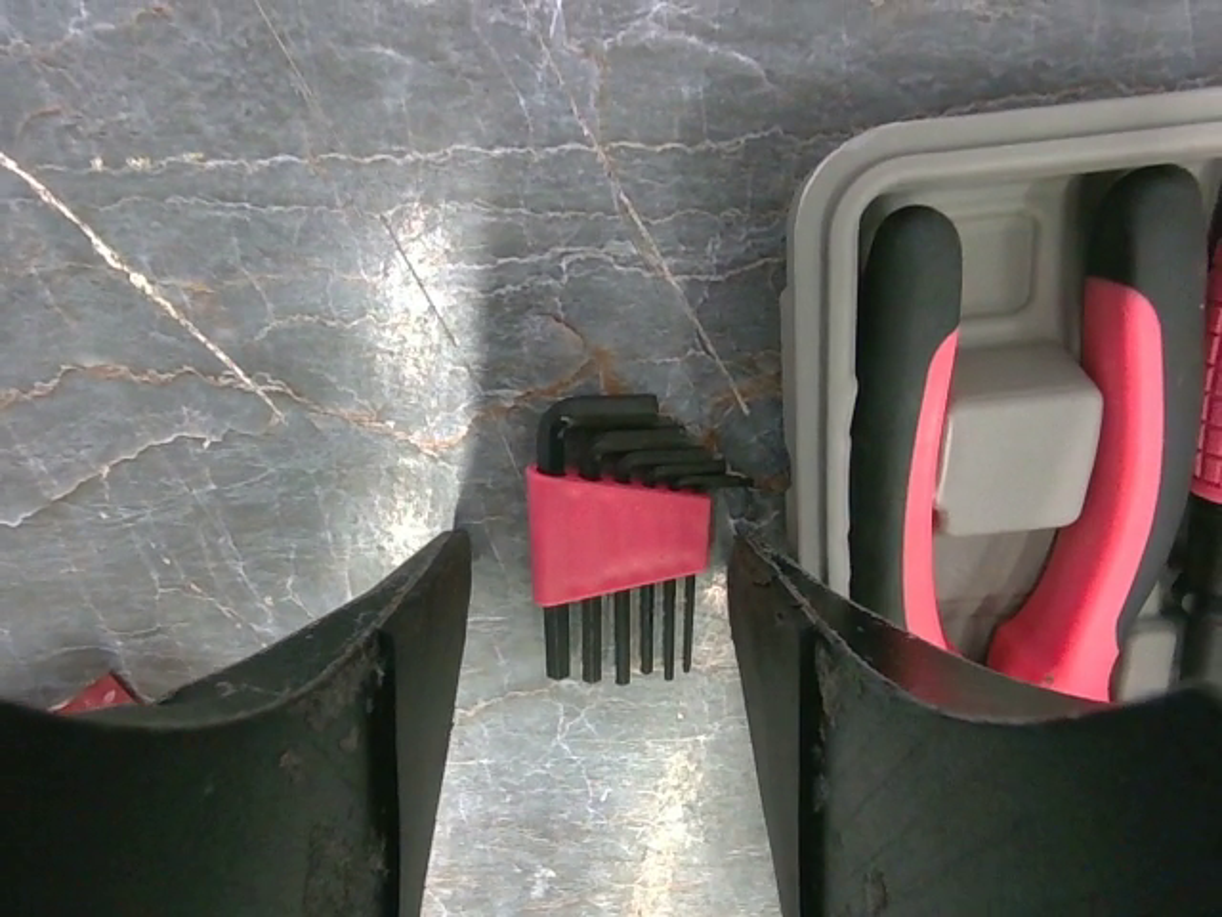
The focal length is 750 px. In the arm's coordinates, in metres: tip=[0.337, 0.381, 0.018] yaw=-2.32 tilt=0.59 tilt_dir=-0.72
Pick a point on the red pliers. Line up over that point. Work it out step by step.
Red pliers: pixel (1142, 333)
Going straight down, the gripper lands at: (597, 549)
Offset right in the picture ~ 0.084 m
Offset up in the picture ~ 0.046 m
Picture right, in the arm's axes = (cos(yaw), sin(yaw)) = (cos(-2.32), sin(-2.32)) = (-0.681, -0.732)
Picture up, in the arm's axes = (-sin(yaw), cos(yaw)) = (0.732, -0.681)
Move = offset right * picture right + offset up * picture up = 0.084 * (-0.681, -0.732) + 0.046 * (0.732, -0.681) = (-0.024, -0.093) m
New position = tip + move = (0.337, 0.381) + (-0.024, -0.093) = (0.313, 0.288) m
Length of the move = sqrt((-0.024)**2 + (-0.093)**2) = 0.096 m
Lined up before moving (within 0.02 m)? 0.096 >= 0.02, so no
